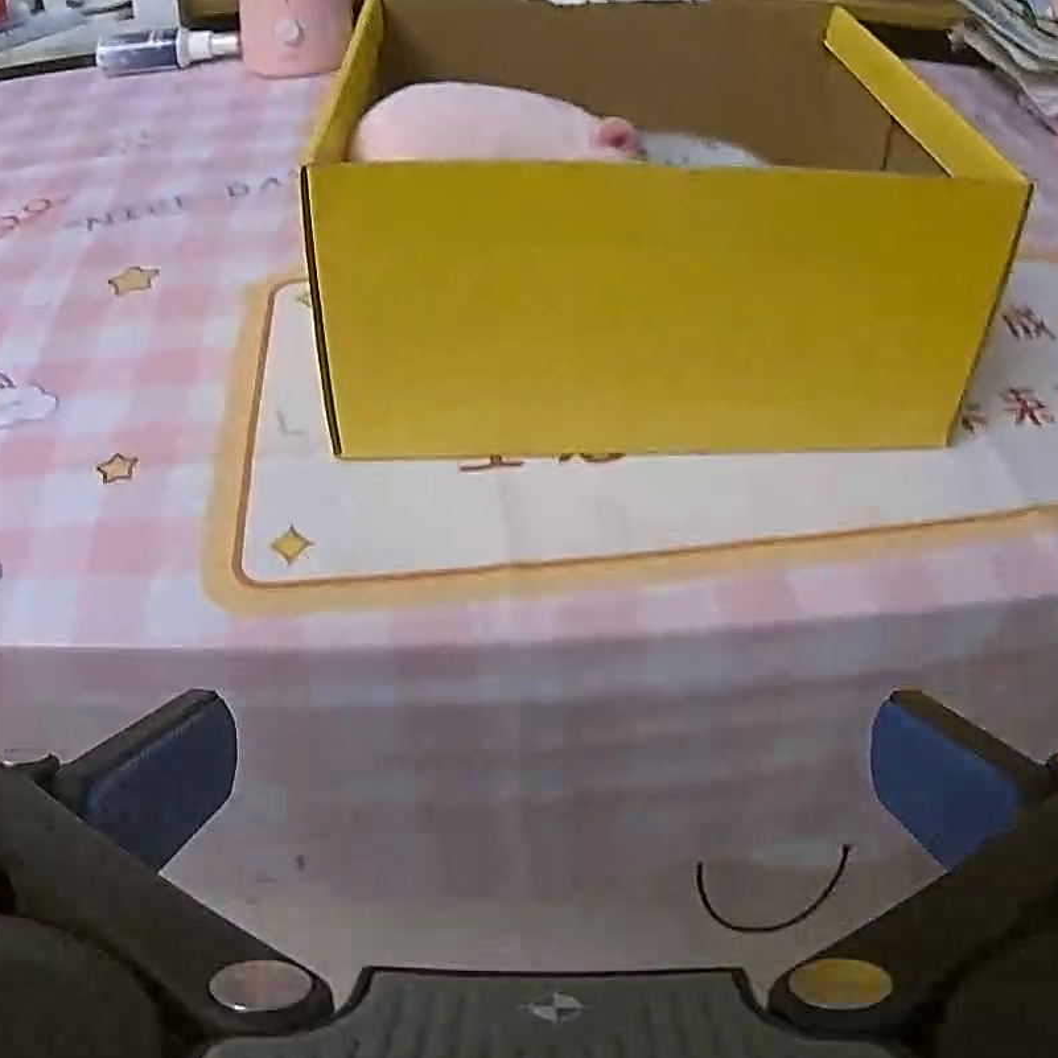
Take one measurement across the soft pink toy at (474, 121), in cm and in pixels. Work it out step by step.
True size ≈ 9.2 cm
Opposite edges: (359, 121), (624, 121)
Size in pixels = 624 - 359 = 265 px
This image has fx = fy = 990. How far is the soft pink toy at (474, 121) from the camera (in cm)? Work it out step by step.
Depth = focal length * true size / size in pixels = 990 * 9.2 / 265 = 34.4 cm
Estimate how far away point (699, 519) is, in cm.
34.8
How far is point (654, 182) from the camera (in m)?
0.293
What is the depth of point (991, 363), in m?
0.429
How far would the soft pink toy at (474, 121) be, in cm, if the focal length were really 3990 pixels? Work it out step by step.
Depth = focal length * true size / size in pixels = 3990 * 9.2 / 265 = 138.5 cm
